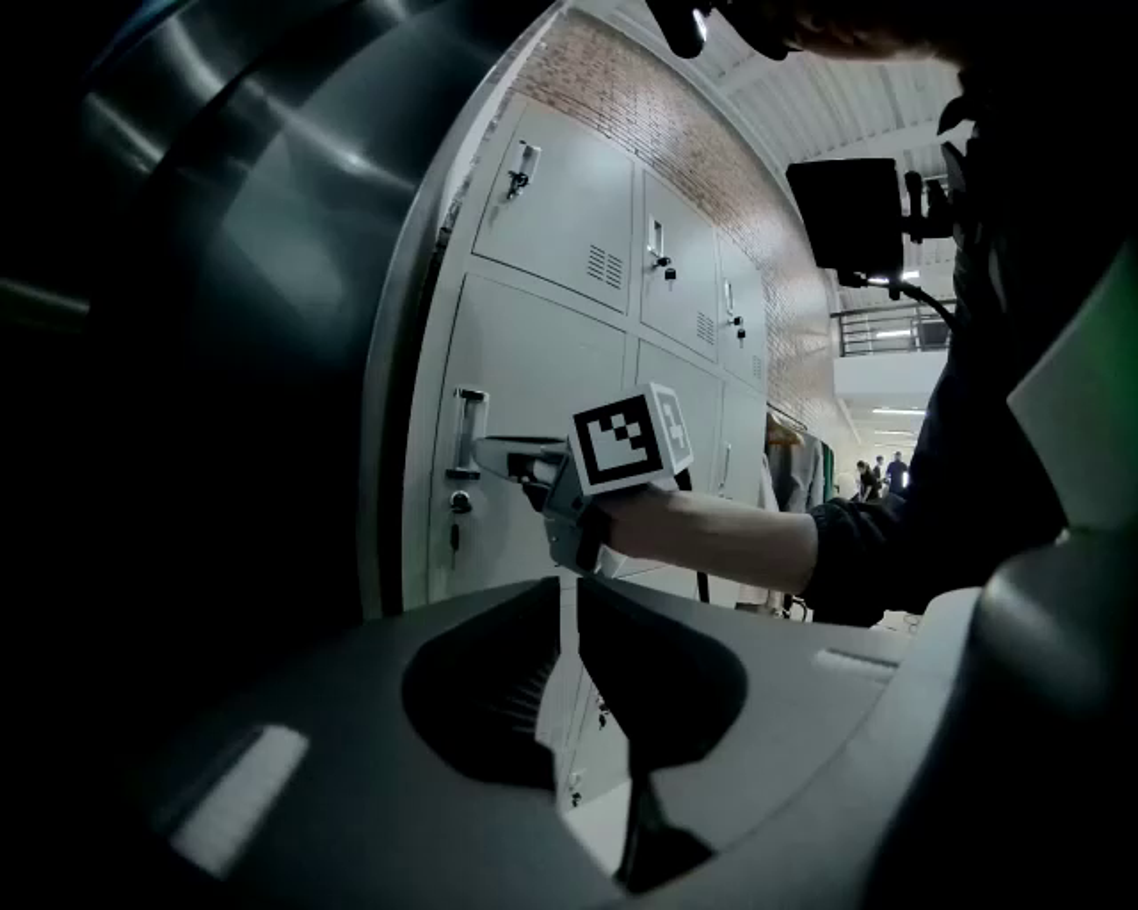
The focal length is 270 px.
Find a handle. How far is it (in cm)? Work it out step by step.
Pixel: (468, 415)
Edges: (464, 478), (472, 388)
Apparent span = √((472 − 464)² + (478 − 388)²) = 90 px
Real span ≈ 10.9 cm
Depth = focal length × real span ÷ apparent span = 270 × 10.9 ÷ 90 = 32.7 cm
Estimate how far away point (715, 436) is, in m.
0.57
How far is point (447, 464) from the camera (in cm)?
29.9
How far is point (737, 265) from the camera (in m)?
0.63
